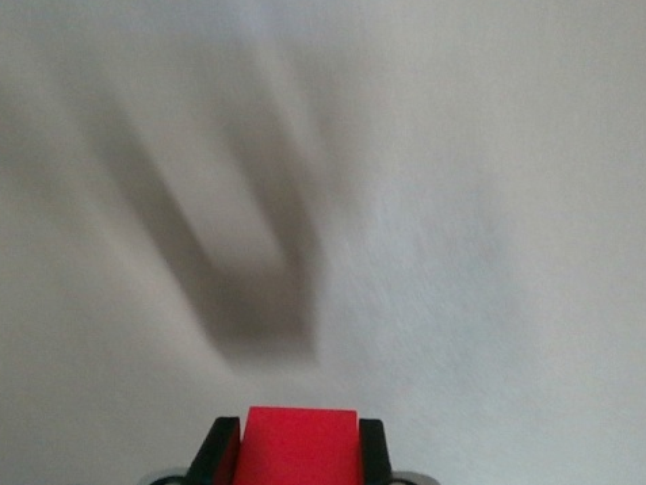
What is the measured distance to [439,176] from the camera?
0.170m

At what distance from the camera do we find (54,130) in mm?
161

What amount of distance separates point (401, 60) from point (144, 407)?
6.25 inches

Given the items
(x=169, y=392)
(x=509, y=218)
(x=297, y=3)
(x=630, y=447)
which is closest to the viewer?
(x=297, y=3)

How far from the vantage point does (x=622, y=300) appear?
0.191 meters

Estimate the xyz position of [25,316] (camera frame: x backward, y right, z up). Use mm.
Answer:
(-187, -106, -26)

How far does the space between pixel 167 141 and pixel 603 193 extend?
142 millimetres

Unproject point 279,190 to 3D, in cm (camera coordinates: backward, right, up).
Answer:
(-17.1, -1.4, 1.7)

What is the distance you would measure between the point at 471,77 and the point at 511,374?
4.53 inches

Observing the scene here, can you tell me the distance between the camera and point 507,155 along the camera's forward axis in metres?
0.168

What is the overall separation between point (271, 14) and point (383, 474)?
0.126m

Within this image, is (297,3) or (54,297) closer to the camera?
(297,3)

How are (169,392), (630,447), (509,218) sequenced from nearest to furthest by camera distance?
1. (509,218)
2. (169,392)
3. (630,447)

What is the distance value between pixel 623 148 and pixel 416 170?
6.7cm

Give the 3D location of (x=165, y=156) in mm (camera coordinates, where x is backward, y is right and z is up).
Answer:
(-165, -49, 27)

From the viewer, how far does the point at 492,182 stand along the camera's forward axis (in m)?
0.171

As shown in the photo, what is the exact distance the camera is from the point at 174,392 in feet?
0.664

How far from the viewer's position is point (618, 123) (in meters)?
0.164

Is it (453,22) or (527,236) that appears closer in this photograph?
(453,22)

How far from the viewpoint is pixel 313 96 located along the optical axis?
0.159 meters

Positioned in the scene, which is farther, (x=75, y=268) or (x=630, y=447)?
(x=630, y=447)

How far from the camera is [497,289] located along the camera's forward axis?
188 millimetres
